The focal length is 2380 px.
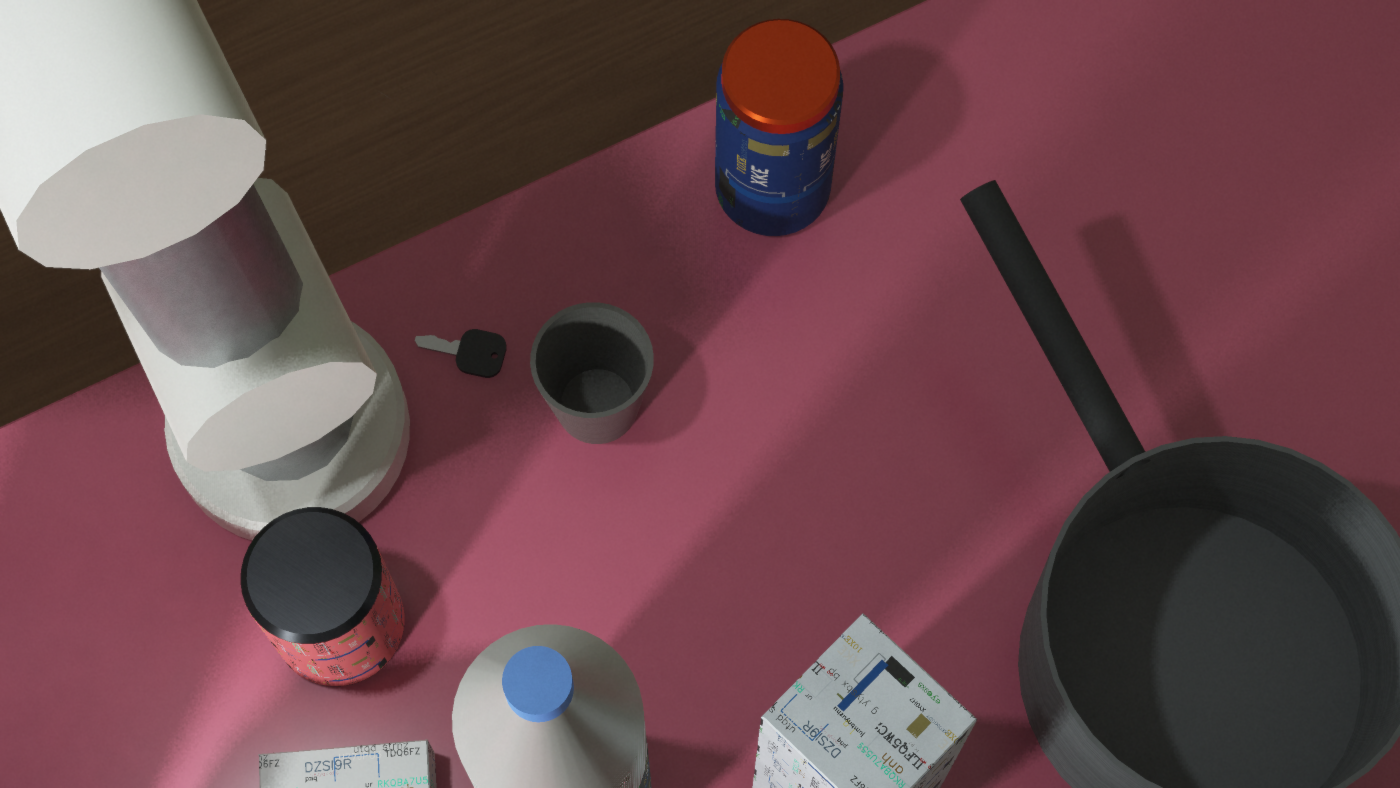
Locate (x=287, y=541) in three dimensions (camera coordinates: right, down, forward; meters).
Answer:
(-0.216, 0.077, 1.244)

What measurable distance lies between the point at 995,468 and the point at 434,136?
0.928 meters

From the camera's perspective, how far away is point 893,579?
1351 mm

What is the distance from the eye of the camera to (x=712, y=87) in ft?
7.134

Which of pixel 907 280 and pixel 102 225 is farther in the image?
pixel 907 280

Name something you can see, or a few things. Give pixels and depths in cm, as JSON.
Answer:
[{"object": "jar", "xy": [777, 126], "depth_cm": 128.2}, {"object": "cup", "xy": [593, 369], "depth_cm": 138.9}]

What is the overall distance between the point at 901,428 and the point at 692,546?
0.462ft

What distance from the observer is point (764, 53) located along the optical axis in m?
1.292

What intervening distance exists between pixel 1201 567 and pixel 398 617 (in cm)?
45.4

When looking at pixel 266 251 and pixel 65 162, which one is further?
pixel 266 251

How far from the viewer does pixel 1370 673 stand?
1310mm

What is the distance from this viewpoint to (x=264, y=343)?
115.4 centimetres

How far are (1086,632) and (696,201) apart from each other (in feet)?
1.133

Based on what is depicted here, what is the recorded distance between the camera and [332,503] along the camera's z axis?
4.362ft

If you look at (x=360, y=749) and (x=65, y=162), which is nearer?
(x=65, y=162)

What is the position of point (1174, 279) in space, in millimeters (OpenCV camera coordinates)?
(282, -68, 1413)

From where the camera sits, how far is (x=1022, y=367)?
4.574 ft

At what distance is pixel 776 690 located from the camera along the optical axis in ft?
4.363
